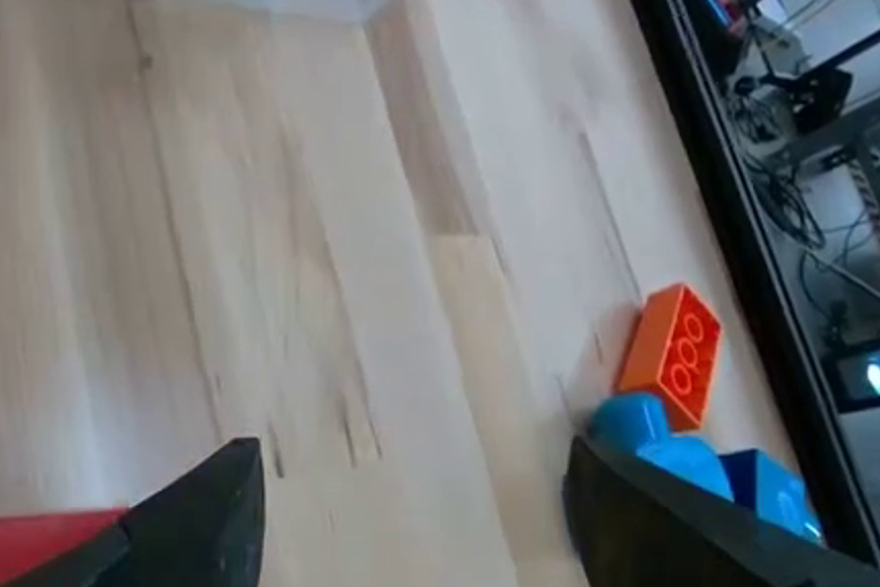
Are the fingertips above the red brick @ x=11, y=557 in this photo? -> Yes.
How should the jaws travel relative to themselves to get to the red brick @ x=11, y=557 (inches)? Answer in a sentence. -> That's 3.1 in left, 1.1 in down and 0.5 in forward.
